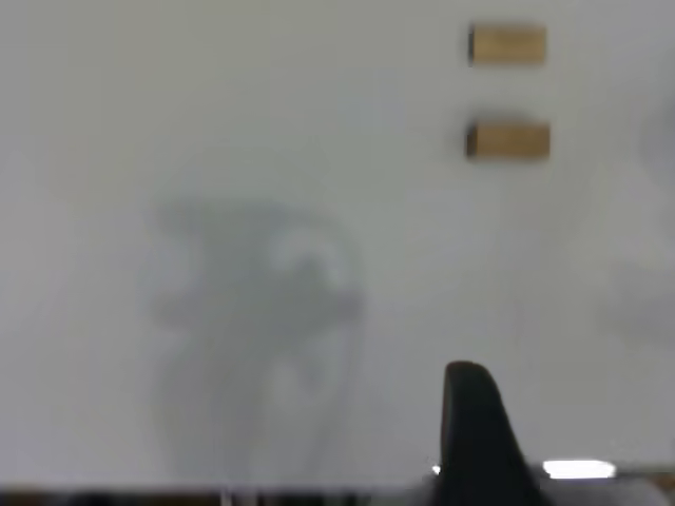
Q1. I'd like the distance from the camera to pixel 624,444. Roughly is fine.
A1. 583 mm.

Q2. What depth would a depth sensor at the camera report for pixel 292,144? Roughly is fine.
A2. 562 mm.

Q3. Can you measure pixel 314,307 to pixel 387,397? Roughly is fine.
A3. 103 mm.

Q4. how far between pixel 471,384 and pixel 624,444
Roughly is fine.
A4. 542 mm.

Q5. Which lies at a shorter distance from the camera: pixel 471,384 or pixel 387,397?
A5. Pixel 471,384.

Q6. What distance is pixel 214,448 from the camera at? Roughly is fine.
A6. 561 mm.

